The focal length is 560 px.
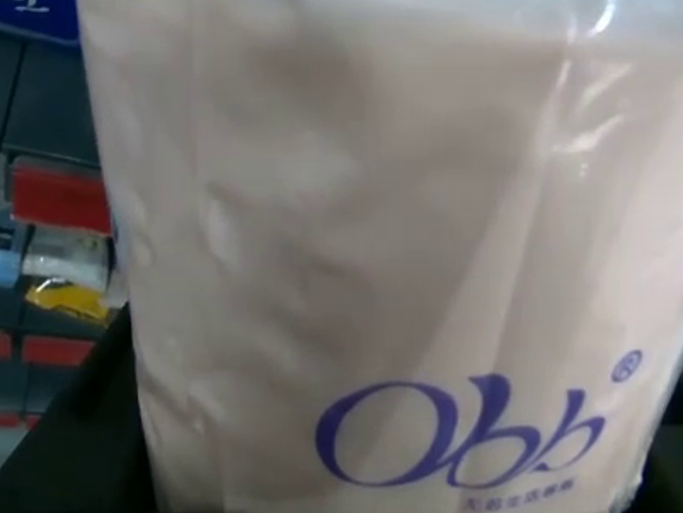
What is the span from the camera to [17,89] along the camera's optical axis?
0.342 meters

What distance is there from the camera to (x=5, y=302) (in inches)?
26.34

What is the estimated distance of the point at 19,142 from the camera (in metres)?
0.329

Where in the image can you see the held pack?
(440,259)

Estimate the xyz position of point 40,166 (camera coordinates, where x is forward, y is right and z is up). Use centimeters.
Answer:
(32.9, -18.0, 5.3)

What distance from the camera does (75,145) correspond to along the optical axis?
1.125 feet

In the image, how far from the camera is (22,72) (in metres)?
0.348

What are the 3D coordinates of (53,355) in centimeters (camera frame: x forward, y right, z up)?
(69.7, -36.7, -12.6)

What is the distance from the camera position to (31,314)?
2.231ft

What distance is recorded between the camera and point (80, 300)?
70.0 centimetres

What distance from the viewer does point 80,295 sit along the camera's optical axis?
699mm
